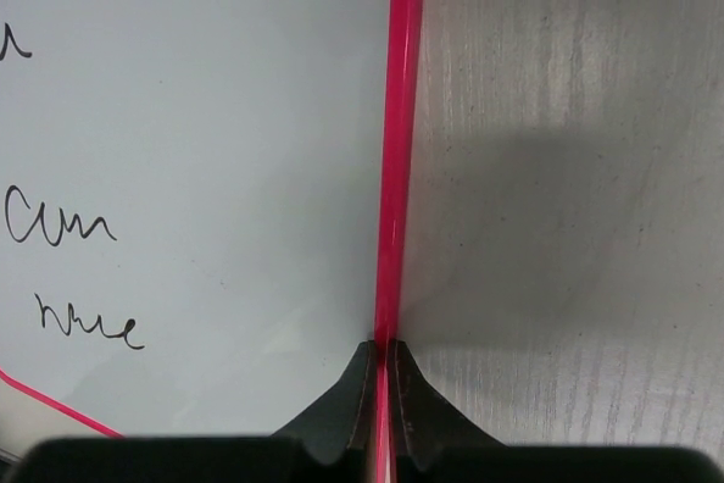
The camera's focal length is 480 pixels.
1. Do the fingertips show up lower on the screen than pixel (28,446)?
no
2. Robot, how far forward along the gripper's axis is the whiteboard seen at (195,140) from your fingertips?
about 2.1 inches
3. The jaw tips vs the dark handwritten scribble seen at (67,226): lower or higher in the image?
lower
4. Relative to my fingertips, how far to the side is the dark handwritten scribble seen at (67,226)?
left 5.2 inches
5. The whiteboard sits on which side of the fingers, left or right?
left
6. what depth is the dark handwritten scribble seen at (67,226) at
about 7.8 inches
